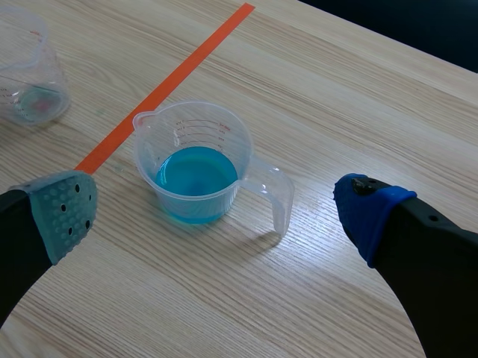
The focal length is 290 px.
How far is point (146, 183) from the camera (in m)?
0.30
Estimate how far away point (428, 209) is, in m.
0.08
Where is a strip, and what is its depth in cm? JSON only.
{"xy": [101, 152], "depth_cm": 31.3}
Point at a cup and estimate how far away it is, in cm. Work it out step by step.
Pixel: (180, 126)
Endpoints: (203, 222), (220, 107)
Span in the image = √((220 − 203)² + (222 − 107)²) = 116 px
Physical span ≈ 10.4 cm
Depth = focal length × physical span / span in the image = 290 × 10.4 / 116 = 26.0 cm
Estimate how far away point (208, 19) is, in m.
0.44
